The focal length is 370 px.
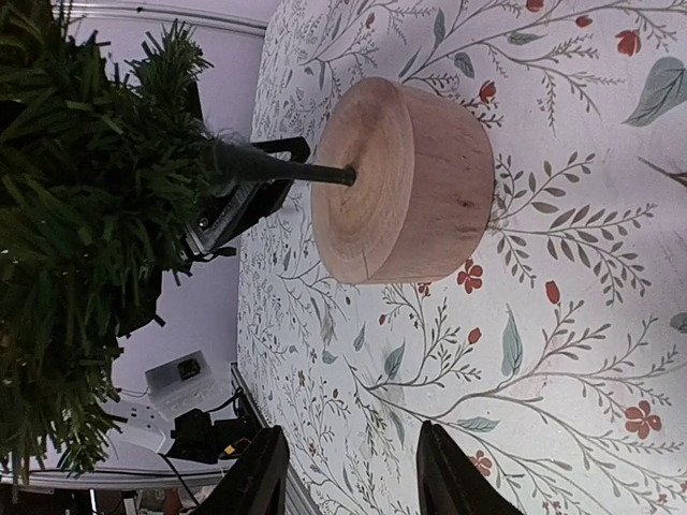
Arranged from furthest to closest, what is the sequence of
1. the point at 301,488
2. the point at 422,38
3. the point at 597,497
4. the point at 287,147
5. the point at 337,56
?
the point at 301,488 → the point at 337,56 → the point at 287,147 → the point at 422,38 → the point at 597,497

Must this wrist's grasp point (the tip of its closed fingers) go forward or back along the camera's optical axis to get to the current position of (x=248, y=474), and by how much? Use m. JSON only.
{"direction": "back", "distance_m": 0.025}

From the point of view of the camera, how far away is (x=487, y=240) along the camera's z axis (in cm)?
16.4

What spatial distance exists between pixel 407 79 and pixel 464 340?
0.17 metres

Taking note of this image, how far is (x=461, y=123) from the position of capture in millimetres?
157

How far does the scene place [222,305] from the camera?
0.72 m

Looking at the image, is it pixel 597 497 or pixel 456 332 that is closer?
pixel 597 497

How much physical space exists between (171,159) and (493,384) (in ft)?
0.54

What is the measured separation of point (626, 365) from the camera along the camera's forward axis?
99mm

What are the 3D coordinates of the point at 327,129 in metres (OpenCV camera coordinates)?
(-0.010, -0.076, 0.212)

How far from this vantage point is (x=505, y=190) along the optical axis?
155mm

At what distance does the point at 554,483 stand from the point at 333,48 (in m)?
0.39

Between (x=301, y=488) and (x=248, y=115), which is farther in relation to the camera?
(x=248, y=115)

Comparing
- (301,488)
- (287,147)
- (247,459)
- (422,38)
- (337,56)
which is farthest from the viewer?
(301,488)

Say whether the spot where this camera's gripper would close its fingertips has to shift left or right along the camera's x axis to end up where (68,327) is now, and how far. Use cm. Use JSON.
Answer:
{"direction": "left", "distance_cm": 8.1}

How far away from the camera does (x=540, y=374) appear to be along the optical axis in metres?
0.13

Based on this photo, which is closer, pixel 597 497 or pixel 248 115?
pixel 597 497

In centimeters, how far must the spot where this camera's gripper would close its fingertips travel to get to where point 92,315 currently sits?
8.4

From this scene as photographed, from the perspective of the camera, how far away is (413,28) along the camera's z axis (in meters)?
0.21

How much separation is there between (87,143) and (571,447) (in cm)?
20.3

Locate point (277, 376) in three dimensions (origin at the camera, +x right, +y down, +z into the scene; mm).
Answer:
(-87, 155, 449)

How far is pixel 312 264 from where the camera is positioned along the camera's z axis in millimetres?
351

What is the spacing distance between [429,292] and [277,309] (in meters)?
0.29

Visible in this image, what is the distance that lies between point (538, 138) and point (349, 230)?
3.95 inches

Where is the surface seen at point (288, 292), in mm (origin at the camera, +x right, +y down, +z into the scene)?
(-65, 42, 414)

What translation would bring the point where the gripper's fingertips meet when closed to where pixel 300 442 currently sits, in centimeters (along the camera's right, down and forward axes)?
(-5.2, 15.7, 28.0)

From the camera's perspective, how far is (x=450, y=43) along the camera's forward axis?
18.4cm
